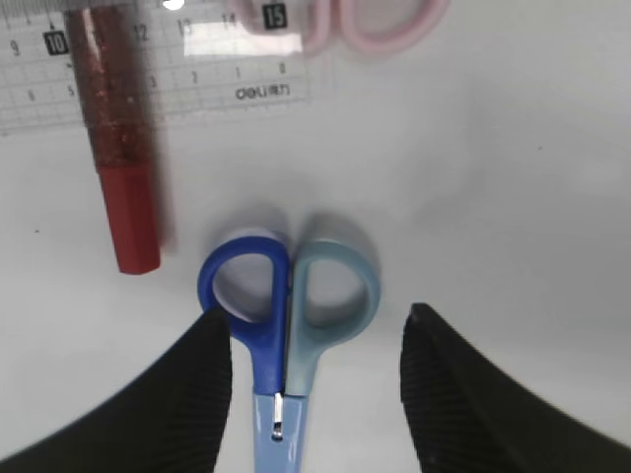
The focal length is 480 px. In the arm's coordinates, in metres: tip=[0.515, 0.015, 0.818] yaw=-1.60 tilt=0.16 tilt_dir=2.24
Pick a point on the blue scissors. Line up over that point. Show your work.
Blue scissors: at (287, 315)
Spot straight below the gripper: (321, 265)
Error right in the picture ≈ -0.009 m
Error up in the picture ≈ -0.018 m
Picture right, in the arm's axes = (cos(yaw), sin(yaw)) = (cos(-1.60), sin(-1.60)) = (-0.029, -1.000)
Picture up, in the arm's axes = (-sin(yaw), cos(yaw)) = (1.000, -0.029)
Move = error right × picture right + error up × picture up = -0.009 × (-0.029, -1.000) + (-0.018) × (1.000, -0.029) = (-0.018, 0.010) m
Target = tip + move = (0.515, 0.015) + (-0.018, 0.010) = (0.497, 0.025) m
Length of the move = √((-0.018)² + 0.010²) = 0.021 m
Already lined up (within 0.02 m)? 0.021 ≥ 0.02, so no
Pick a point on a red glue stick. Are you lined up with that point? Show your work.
Red glue stick: at (119, 168)
Spot straight below the gripper: (321, 265)
Error right in the picture ≈ -0.051 m
Error up in the picture ≈ 0.032 m
Picture right, in the arm's axes = (cos(yaw), sin(yaw)) = (cos(-1.60), sin(-1.60)) = (-0.029, -1.000)
Picture up, in the arm's axes = (-sin(yaw), cos(yaw)) = (1.000, -0.029)
Move = error right × picture right + error up × picture up = -0.051 × (-0.029, -1.000) + 0.032 × (1.000, -0.029) = (0.033, 0.050) m
Target = tip + move = (0.515, 0.015) + (0.033, 0.050) = (0.548, 0.065) m
Length of the move = √(0.033² + 0.050²) = 0.060 m
Lined up (within 0.02 m)? 0.060 ≥ 0.02, so no
